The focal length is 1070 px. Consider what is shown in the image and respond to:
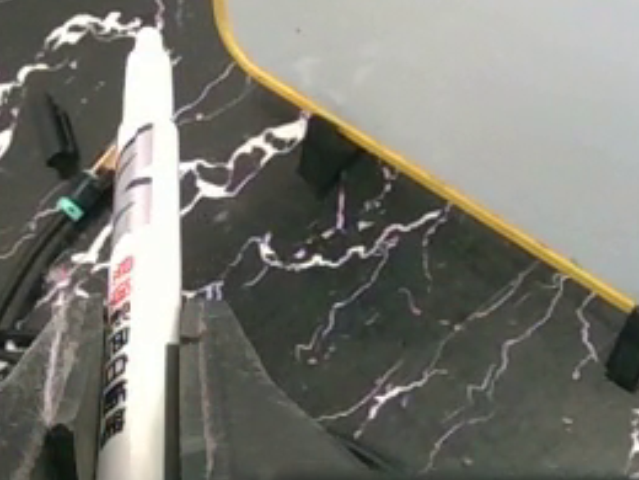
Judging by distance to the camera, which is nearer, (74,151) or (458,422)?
(458,422)

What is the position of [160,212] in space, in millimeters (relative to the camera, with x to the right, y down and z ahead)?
(-23, -4, 152)

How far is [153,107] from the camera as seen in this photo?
171 millimetres

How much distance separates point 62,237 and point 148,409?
384 millimetres

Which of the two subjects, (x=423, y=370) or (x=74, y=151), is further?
(x=74, y=151)

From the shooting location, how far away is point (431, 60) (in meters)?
0.389

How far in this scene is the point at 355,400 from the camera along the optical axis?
427mm

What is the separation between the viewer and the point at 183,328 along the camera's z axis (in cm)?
12.8

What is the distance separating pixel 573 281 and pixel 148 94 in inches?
11.25

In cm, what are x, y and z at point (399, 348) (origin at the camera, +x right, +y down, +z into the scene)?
(3.0, 4.3, 43.2)

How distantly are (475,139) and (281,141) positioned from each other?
0.116 meters

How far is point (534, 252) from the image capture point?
0.415 meters

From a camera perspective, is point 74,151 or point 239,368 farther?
point 74,151

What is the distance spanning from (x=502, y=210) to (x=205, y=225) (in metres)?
0.137

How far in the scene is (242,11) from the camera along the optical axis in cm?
46.1

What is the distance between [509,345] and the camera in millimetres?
422

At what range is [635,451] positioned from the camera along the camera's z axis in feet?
1.298

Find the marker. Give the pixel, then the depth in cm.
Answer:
(146,161), 16.1 cm
